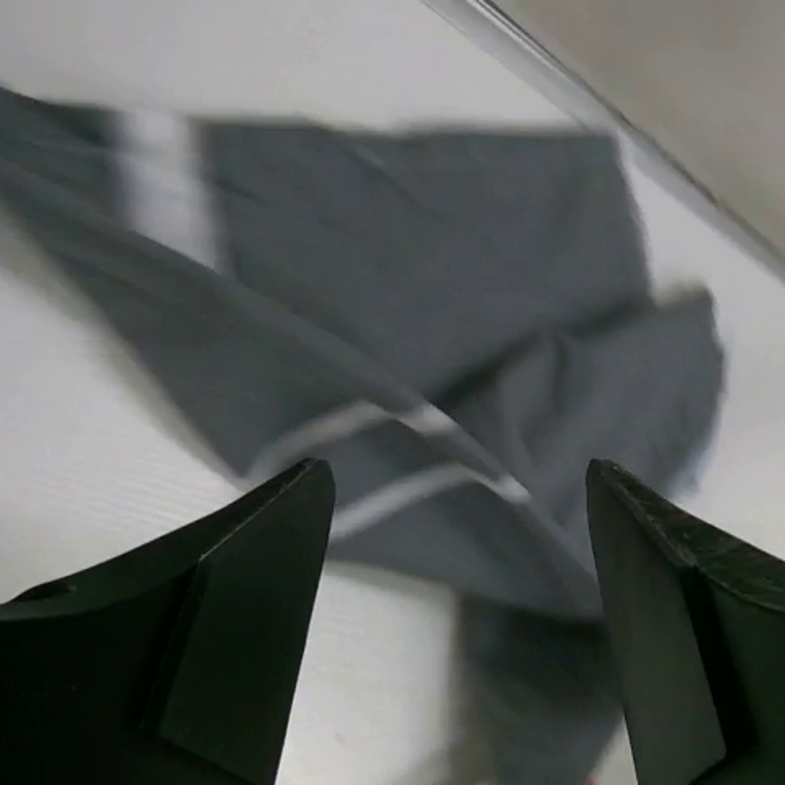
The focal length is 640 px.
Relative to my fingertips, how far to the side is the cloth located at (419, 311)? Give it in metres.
0.028 m to the left
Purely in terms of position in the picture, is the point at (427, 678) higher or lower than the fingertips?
lower
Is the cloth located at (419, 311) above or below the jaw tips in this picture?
above
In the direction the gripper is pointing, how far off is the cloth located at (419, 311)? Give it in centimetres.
18.9 cm
